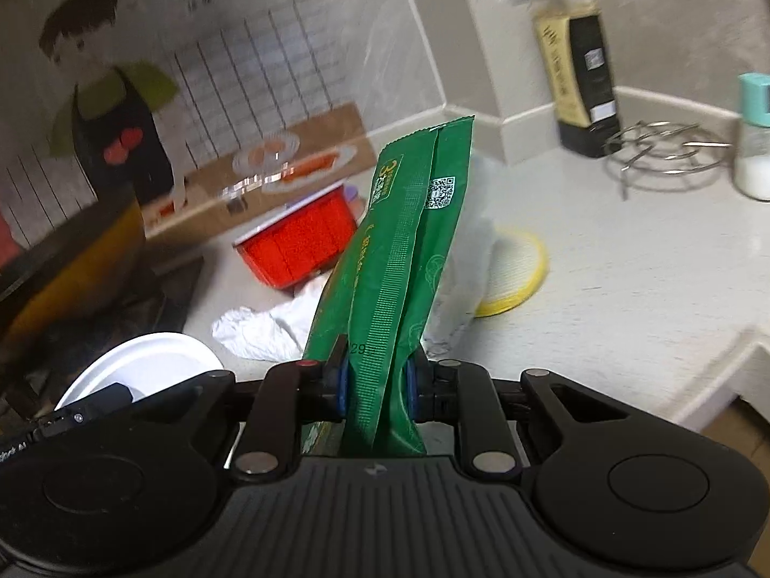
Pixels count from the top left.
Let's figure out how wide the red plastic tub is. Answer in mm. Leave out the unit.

58

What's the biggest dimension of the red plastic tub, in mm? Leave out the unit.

101

